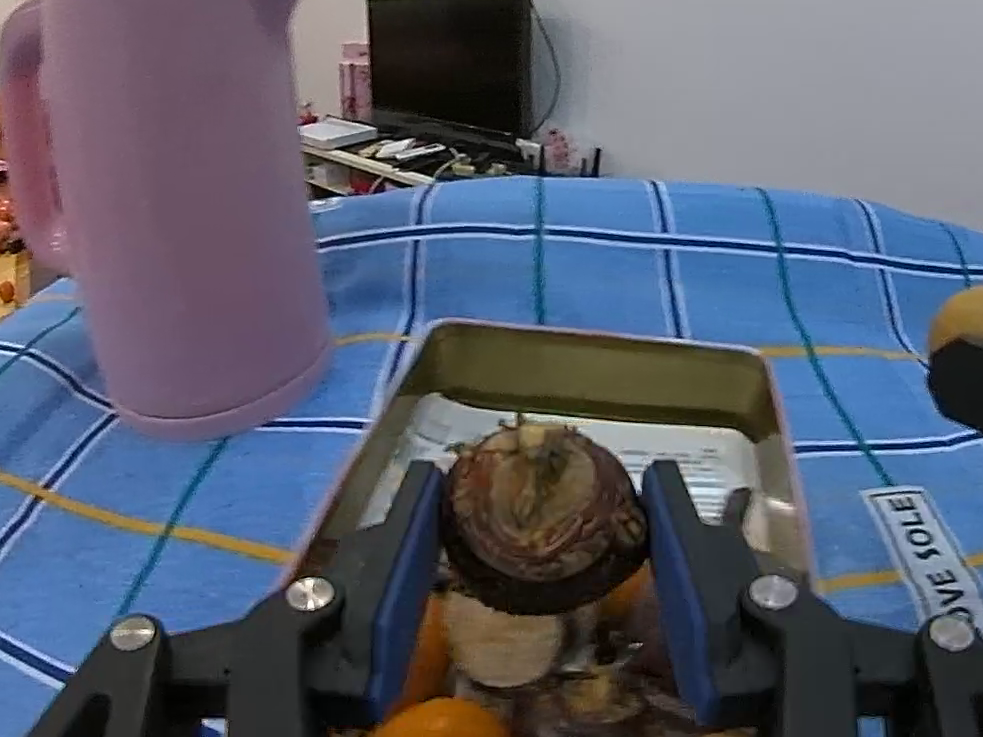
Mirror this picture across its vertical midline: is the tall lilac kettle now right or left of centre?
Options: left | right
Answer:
right
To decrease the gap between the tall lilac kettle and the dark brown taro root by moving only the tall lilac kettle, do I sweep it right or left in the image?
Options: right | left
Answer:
right
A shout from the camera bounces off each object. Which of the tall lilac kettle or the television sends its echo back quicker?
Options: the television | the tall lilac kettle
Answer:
the tall lilac kettle
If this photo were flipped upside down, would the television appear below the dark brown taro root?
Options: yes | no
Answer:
yes
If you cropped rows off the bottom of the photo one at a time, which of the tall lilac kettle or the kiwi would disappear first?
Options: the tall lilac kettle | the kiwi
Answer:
the kiwi
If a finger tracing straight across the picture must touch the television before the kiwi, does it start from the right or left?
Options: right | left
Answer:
left
